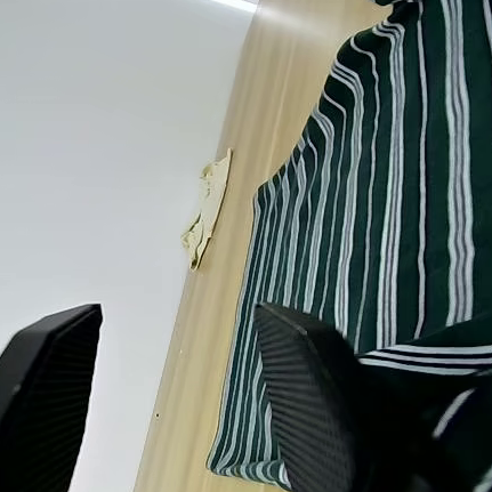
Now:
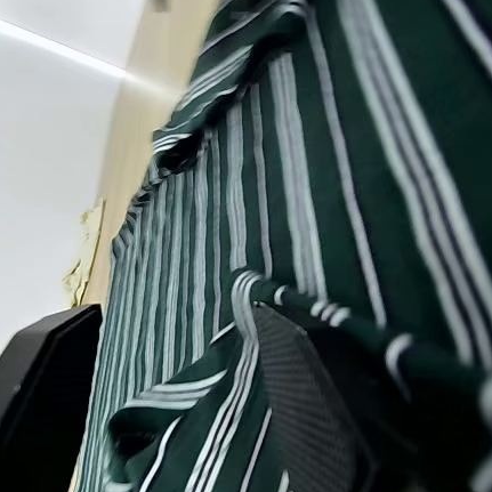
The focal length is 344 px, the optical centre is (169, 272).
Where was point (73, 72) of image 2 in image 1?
[204, 14]
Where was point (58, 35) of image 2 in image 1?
out of view
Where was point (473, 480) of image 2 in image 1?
on the gripper
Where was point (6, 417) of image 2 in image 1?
on the gripper
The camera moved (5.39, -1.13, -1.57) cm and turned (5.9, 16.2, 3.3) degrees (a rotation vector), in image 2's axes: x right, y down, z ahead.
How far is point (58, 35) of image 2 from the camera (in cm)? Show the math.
Match in image 1: out of view, so can't triangulate
Estimated depth ≈ 87.8 cm
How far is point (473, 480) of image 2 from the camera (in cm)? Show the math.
Match in image 1: it moves with the camera, so can't triangulate
Estimated depth ≈ 6.4 cm
